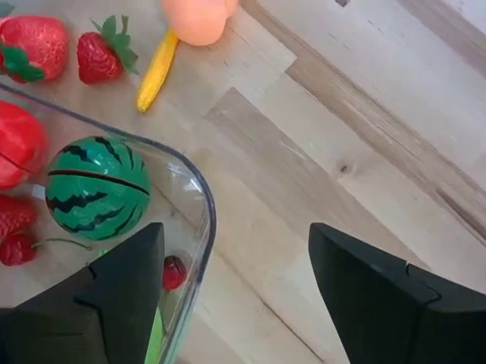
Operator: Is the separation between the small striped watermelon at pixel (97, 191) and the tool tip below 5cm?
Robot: No.
